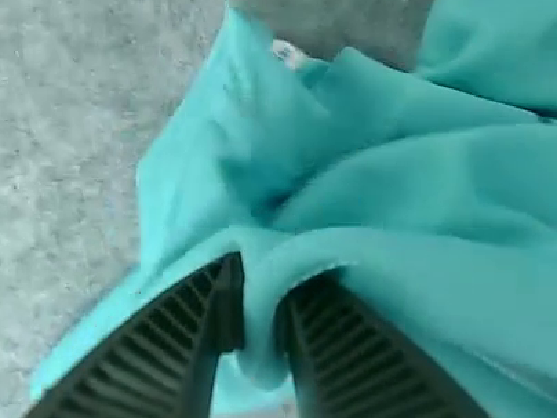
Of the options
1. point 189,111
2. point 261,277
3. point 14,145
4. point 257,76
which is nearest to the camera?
point 261,277

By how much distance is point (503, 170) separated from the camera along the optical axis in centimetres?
16.5

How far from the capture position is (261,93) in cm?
18.0

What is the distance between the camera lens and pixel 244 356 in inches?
4.97

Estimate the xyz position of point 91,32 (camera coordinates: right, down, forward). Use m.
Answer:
(-0.065, -0.061, 0.215)

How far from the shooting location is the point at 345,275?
127 mm

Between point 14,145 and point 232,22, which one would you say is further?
point 14,145

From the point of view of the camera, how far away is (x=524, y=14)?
171 mm

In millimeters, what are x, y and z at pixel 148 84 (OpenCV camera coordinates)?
(-45, -43, 215)

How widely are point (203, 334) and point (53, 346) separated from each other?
149mm

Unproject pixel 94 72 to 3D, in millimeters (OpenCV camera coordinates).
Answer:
(-64, -48, 217)

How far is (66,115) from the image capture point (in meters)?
0.221

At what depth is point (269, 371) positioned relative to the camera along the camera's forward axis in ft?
0.420

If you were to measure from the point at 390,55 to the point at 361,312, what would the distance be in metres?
0.114

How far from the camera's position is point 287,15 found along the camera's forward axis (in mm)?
204

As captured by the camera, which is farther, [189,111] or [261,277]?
[189,111]

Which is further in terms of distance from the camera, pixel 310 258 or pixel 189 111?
pixel 189 111

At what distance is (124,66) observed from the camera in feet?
0.705

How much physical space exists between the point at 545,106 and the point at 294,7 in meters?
0.085

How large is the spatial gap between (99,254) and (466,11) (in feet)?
0.488

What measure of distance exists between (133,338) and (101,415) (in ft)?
0.055

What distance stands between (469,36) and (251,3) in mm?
73

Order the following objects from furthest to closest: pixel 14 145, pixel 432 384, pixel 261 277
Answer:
pixel 14 145
pixel 261 277
pixel 432 384
